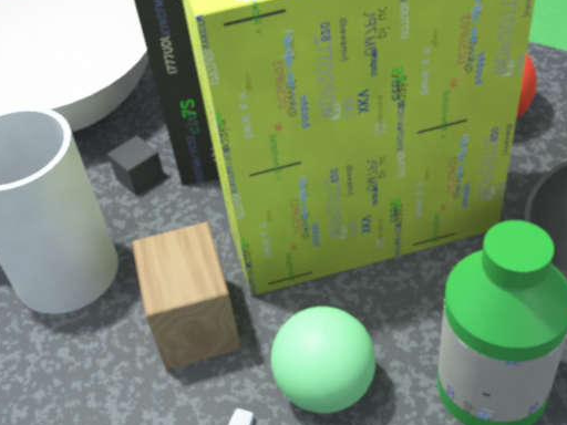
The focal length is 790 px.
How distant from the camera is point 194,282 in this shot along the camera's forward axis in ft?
1.447

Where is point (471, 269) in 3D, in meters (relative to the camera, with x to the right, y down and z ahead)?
(0.089, 0.027, 0.376)

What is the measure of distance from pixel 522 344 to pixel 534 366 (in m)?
0.022

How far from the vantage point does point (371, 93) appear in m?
0.409

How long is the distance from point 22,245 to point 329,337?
0.615 feet

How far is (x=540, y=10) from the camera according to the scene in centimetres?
211.3

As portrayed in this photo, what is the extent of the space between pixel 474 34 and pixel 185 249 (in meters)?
0.199

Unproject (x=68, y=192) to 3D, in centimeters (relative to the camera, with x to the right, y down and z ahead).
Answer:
(-12.4, -1.2, 45.1)

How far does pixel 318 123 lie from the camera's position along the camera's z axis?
414 mm

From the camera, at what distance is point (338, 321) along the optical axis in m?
0.418

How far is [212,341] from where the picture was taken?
462 mm

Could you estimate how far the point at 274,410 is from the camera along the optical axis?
1.465ft

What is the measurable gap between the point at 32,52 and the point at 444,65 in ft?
1.357

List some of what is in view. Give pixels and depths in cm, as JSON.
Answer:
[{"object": "block", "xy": [185, 296], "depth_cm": 43.5}, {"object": "bowl", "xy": [43, 52], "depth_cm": 68.6}, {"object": "bottle", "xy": [503, 330], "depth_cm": 36.3}]

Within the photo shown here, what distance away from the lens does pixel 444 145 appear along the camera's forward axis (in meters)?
0.451
